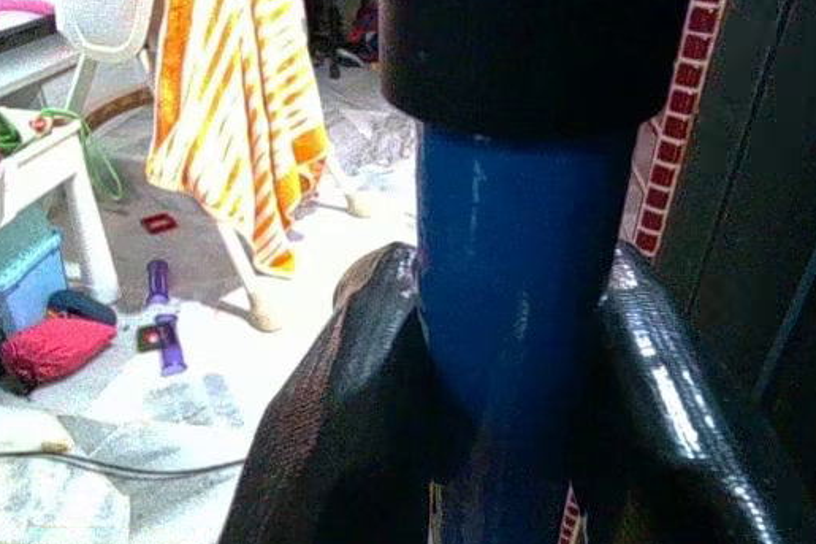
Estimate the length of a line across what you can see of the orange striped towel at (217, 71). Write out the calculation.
Physical size ≈ 32.7 cm
Edges: (152, 69), (314, 74)
Size in the image = √((314 − 152)² + (74 − 69)²) = 162 px
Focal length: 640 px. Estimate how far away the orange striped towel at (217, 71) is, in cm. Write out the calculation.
Depth = focal length × physical size / size in the image = 640 × 32.7 / 162 = 129.2 cm
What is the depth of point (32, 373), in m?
1.131
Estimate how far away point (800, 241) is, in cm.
49.4
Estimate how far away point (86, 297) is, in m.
1.309
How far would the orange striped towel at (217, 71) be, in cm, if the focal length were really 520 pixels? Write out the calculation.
Depth = focal length × physical size / size in the image = 520 × 32.7 / 162 = 105.0 cm
